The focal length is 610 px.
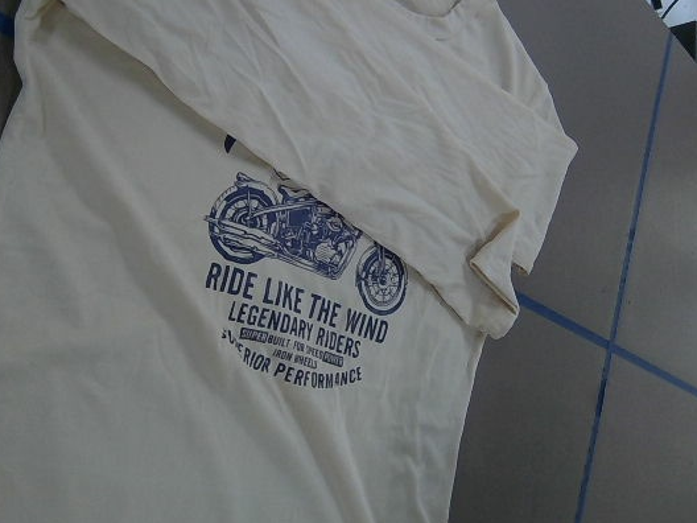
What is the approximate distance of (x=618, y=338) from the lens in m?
0.690

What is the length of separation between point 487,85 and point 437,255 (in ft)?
0.533

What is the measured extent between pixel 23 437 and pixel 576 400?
0.518 metres

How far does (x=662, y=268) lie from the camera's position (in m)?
0.754

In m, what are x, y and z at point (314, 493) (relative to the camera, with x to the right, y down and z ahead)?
(-0.023, 0.159, 0.424)

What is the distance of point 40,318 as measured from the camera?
1.032 ft

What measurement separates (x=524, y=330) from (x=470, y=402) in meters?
0.096

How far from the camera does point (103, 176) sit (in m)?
0.333

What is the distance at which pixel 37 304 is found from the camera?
314 mm

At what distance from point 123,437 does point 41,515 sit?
54 millimetres

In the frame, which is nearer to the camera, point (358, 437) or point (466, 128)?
point (358, 437)

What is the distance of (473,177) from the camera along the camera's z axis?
52.8 centimetres

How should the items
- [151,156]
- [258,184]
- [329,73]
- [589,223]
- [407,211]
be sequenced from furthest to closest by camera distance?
1. [589,223]
2. [407,211]
3. [329,73]
4. [258,184]
5. [151,156]

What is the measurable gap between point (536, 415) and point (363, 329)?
0.780 feet

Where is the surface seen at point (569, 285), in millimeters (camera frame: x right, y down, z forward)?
(222, 24, 629)

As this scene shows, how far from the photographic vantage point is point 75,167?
32.4 centimetres

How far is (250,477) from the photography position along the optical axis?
1.292 feet

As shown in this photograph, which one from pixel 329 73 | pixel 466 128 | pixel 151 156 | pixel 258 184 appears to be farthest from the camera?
pixel 466 128

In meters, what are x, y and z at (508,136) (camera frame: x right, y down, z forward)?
(0.144, -0.112, 0.556)

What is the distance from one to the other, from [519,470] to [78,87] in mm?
488

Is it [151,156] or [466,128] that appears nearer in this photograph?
[151,156]

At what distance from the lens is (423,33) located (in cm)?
49.2
